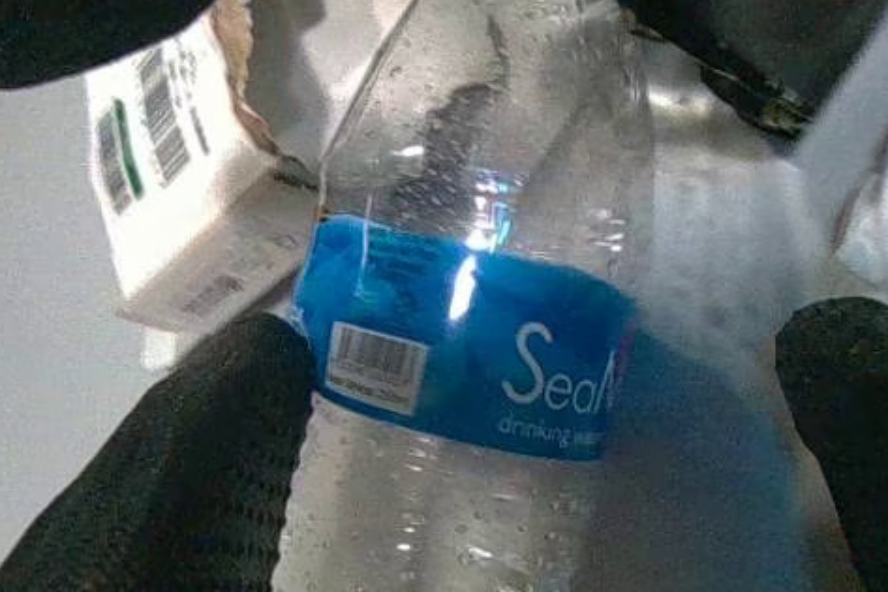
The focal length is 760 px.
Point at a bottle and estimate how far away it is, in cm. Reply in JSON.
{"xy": [466, 290], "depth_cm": 9.5}
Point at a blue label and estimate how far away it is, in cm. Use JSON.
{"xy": [449, 339], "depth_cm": 9.5}
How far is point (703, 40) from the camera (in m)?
0.120
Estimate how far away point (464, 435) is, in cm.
9.5
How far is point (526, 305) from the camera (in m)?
0.096
